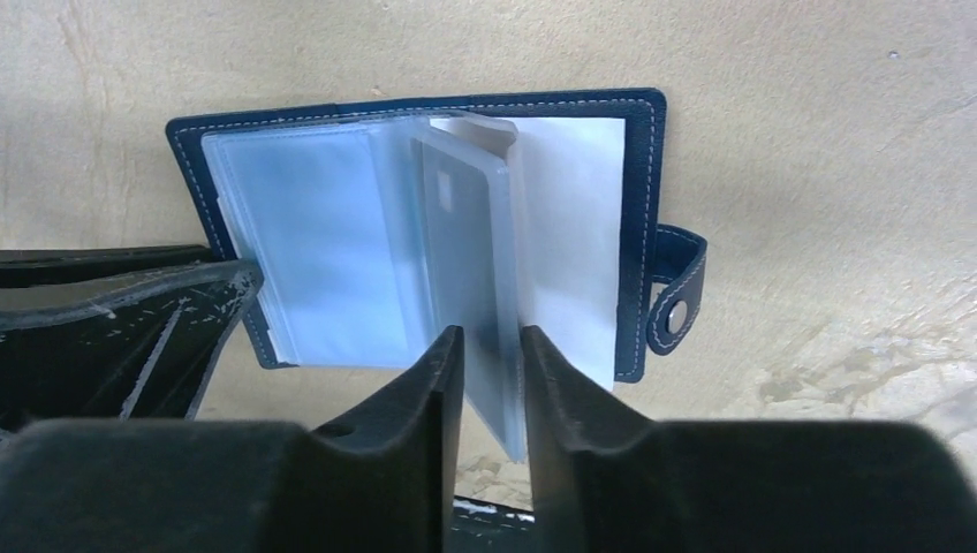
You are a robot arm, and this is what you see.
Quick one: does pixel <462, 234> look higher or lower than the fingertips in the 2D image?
In the 2D image, pixel <462, 234> appears higher than the fingertips.
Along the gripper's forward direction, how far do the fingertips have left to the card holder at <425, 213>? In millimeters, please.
The card holder at <425, 213> is 39 millimeters ahead.
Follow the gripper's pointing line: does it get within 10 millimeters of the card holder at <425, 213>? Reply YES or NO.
NO
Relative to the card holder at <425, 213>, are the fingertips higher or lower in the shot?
In the shot, the fingertips appear lower than the card holder at <425, 213>.
